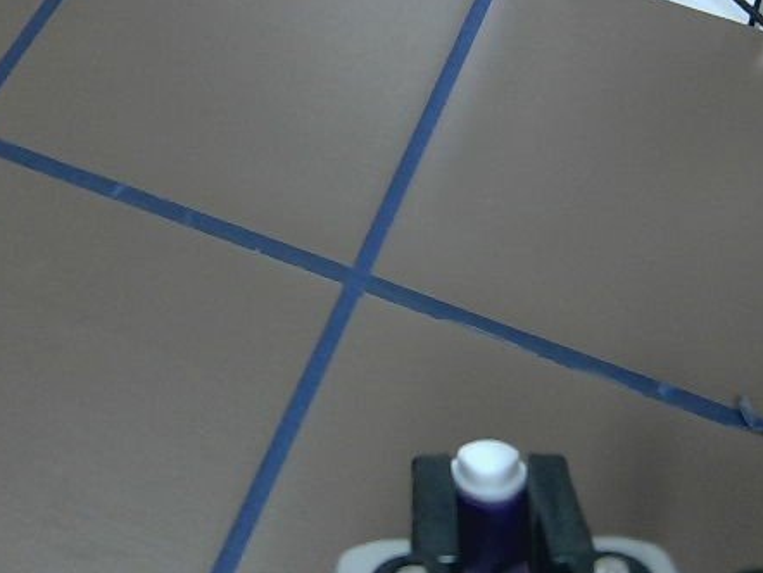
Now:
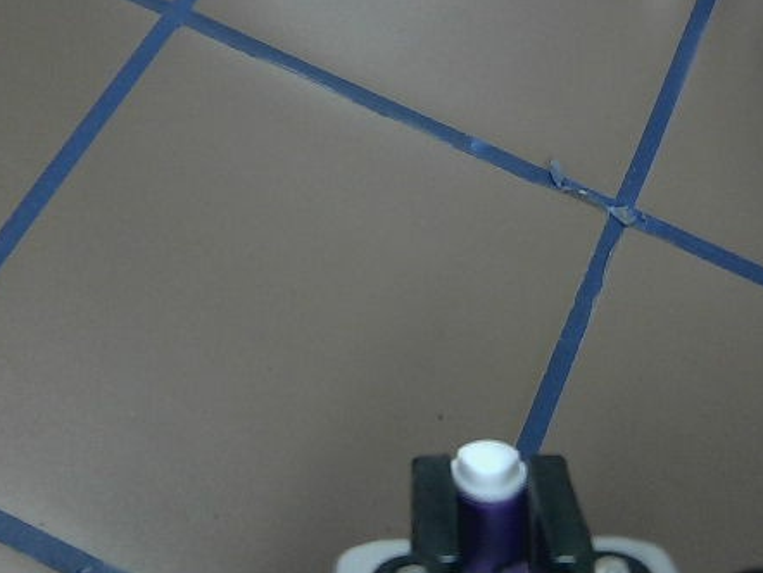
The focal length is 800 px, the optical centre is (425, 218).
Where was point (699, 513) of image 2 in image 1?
out of view
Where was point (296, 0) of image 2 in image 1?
[468, 252]
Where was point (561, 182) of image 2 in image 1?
[753, 421]
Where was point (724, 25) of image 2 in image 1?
out of view
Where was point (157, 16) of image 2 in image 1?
[340, 285]
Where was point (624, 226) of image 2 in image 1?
out of view
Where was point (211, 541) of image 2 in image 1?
out of view
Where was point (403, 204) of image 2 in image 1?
[604, 466]
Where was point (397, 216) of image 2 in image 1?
[601, 480]
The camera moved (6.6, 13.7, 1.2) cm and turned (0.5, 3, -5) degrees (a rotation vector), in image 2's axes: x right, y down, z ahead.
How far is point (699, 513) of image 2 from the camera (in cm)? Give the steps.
In image 1: out of view, so can't triangulate
Estimated depth ≈ 33.9 cm
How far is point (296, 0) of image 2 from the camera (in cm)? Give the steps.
In image 1: (468, 252)
Lens distortion: small
Corrected for the turn = (468, 252) rotated by (-0.5, -3, 5) degrees = (423, 261)
Disparity in y = 261 - 0 = 261 px
Pixels from centre = 261 - 218 = 43 px
Depth = (focal length * move down - pixels from centre * move ahead) / disparity = (800 * 13.7 - 43 * 1.2) / 261 = (10960 - 51.6) / 261 = 10908.4 / 261 = 41.8 cm
